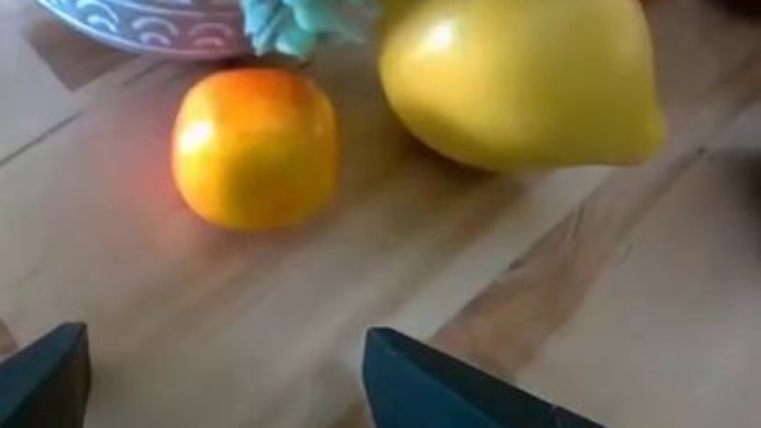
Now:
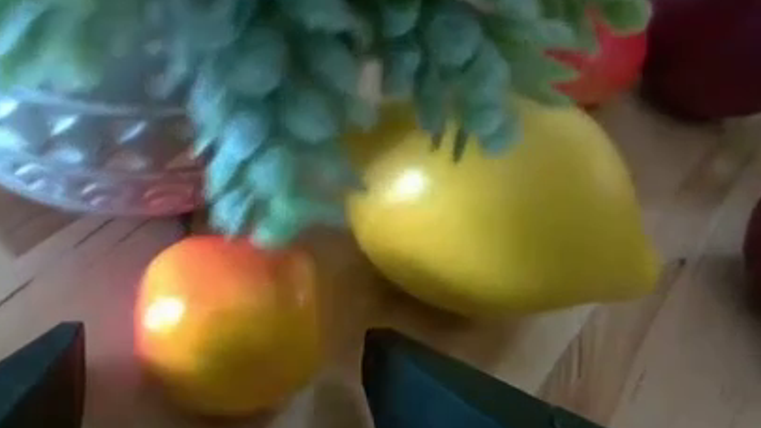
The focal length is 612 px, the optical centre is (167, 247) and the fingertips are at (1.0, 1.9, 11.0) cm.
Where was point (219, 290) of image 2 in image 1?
[244, 113]
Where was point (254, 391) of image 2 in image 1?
[273, 207]
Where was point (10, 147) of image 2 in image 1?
out of view
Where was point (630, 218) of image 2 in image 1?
[643, 82]
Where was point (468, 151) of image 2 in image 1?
out of view
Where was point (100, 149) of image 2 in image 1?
out of view
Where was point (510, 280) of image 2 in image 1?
[520, 131]
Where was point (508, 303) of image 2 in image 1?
[517, 154]
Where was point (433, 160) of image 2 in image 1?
[461, 11]
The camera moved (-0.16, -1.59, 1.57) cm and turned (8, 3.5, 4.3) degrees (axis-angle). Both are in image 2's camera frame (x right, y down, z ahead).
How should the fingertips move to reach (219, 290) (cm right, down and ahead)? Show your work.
Same point in image 1: (244, 113)
Lens distortion: small
With the camera's turn undone = (244, 113) rotated by (-8, -3.5, -4.3) degrees = (198, 197)
Shift in y = 197 - 290 = -93 px
Pixels from centre = 197 - 247 = -50 px
Depth = (focal length × move down - pixels from centre × move ahead) / shift = (612 × (-1.59) - (-50) × 1.57) / (-93) = (-973.08 - (-78.5)) / (-93) = -894.58 / (-93) = 9.6 cm
Right of the camera = (x - centre x) × depth / focal length = (219 - 167) × 9.6 / 612 = 0.8 cm
Down from the camera = (y - centre y) × depth / focal length = (290 - 247) × 9.6 / 612 = 0.7 cm
From the fingertips = (right, down, depth) - fingertips = (0.8, 0.7, 9.6) - (1.0, 1.9, 11.0) = (-0.2, -1.2, -1.4) cm
Between the fingers? maybe
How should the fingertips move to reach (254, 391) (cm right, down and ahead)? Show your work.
Same point in image 1: (273, 207)
Lens distortion: small
With the camera's turn undone = (273, 207) rotated by (-8, -3.5, -4.3) degrees = (235, 286)
Shift in y = 286 - 391 = -105 px
Pixels from centre = 286 - 247 = 39 px
Depth = (focal length × move down - pixels from centre × move ahead) / shift = (612 × (-1.59) - 39 × 1.57) / (-105) = (-973.08 - 61.23) / (-105) = -1034.31 / (-105) = 9.9 cm
Right of the camera = (x - centre x) × depth / focal length = (254 - 167) × 9.9 / 612 = 1.4 cm
Down from the camera = (y - centre y) × depth / focal length = (391 - 247) × 9.9 / 612 = 2.3 cm
From the fingertips = (right, down, depth) - fingertips = (1.4, 2.3, 9.9) - (1.0, 1.9, 11.0) = (0.4, 0.4, -1.1) cm
Between the fingers? yes
